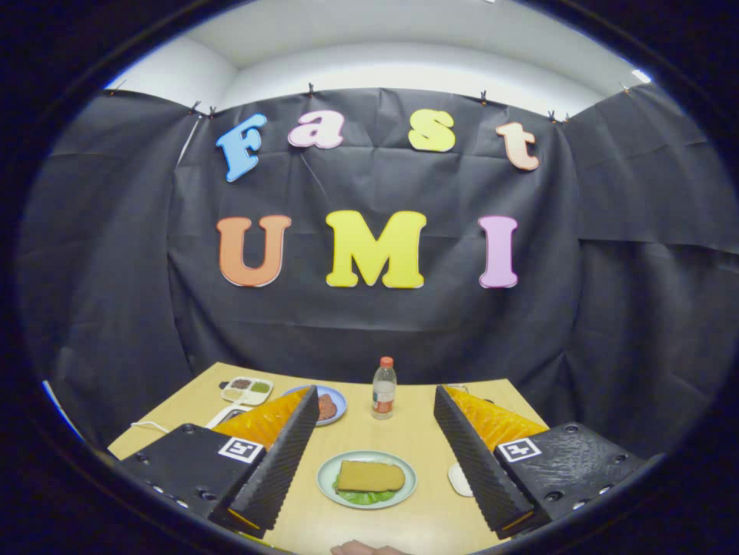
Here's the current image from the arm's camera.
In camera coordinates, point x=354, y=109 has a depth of 80cm.
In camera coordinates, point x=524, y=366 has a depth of 87cm.
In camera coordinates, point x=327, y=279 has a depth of 91cm.
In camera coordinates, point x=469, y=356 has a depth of 91cm.
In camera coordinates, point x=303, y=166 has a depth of 85cm.
